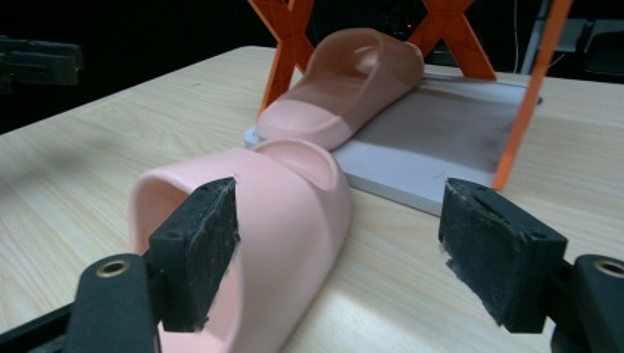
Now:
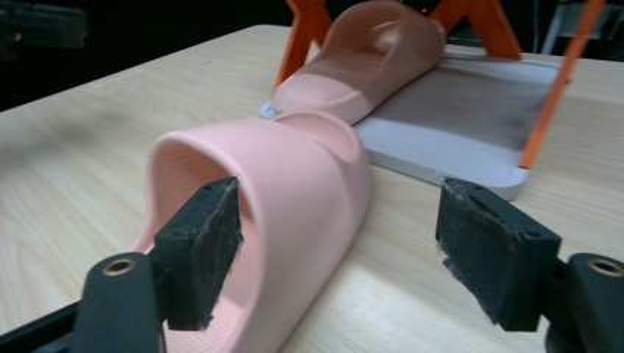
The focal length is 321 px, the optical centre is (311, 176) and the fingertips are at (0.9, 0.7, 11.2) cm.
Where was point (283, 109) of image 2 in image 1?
[266, 136]
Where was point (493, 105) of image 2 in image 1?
[469, 126]
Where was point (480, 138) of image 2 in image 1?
[455, 161]
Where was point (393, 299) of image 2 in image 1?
[371, 325]
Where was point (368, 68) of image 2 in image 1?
[349, 92]
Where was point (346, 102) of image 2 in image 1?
[327, 127]
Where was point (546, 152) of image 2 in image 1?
[518, 172]
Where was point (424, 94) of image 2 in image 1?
[404, 116]
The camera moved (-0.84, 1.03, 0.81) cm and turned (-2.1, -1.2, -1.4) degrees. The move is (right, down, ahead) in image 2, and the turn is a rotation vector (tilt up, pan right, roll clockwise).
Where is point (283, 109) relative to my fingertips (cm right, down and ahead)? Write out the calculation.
Same point in image 1: (266, 136)
Lens distortion: small
With the camera's turn undone = (266, 136) rotated by (2.1, 1.2, 1.4) degrees = (274, 123)
Shift in y = 123 - 109 = 14 px
Pixels from centre = 123 - 176 = -53 px
Depth = (focal length · move down - pixels from centre · move ahead) / shift = (321 · 1.03 - (-53) · 0.81) / 14 = (330.63 - (-42.93)) / 14 = 373.56 / 14 = 26.7 cm
Right of the camera = (x - centre x) · depth / focal length = (283 - 311) · 26.7 / 321 = -2.3 cm
Down from the camera = (y - centre y) · depth / focal length = (109 - 176) · 26.7 / 321 = -5.6 cm
Offset = (right, down, depth) - fingertips = (-2.3, -5.6, 26.7) - (0.9, 0.7, 11.2) = (-3.2, -6.3, 15.5) cm
Between the fingers? no
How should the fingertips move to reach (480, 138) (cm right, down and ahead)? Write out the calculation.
Same point in image 1: (455, 161)
Lens distortion: small
With the camera's turn undone = (455, 161) rotated by (2.1, 1.2, 1.4) degrees = (464, 153)
Shift in x = 464 - 480 = -16 px
Pixels from centre = 464 - 311 = 153 px
Depth = (focal length · move right - pixels from centre · move ahead) / shift = (321 · (-0.84) - 153 · 0.81) / (-16) = (-269.64 - 123.93) / (-16) = -393.57 / (-16) = 24.6 cm
Right of the camera = (x - centre x) · depth / focal length = (480 - 311) · 24.6 / 321 = 13.0 cm
Down from the camera = (y - centre y) · depth / focal length = (138 - 176) · 24.6 / 321 = -2.9 cm
Offset = (right, down, depth) - fingertips = (13.0, -2.9, 24.6) - (0.9, 0.7, 11.2) = (12.1, -3.6, 13.4) cm
Between the fingers? no
